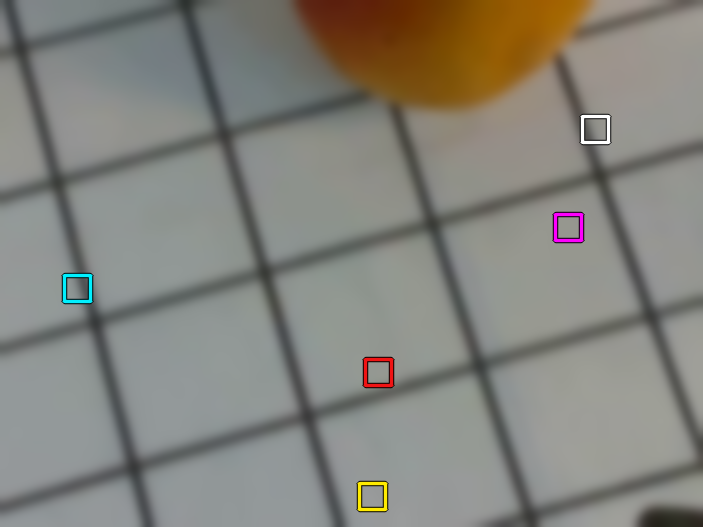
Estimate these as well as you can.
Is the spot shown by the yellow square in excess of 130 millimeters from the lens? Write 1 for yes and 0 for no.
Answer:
1
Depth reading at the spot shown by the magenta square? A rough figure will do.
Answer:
approximately 343 millimeters
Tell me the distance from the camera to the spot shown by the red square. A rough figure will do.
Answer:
approximately 329 millimeters
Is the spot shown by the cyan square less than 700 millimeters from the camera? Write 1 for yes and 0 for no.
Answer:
1
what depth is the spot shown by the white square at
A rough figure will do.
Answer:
approximately 352 millimeters
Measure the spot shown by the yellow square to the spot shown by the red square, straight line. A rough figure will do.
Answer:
approximately 36 millimeters
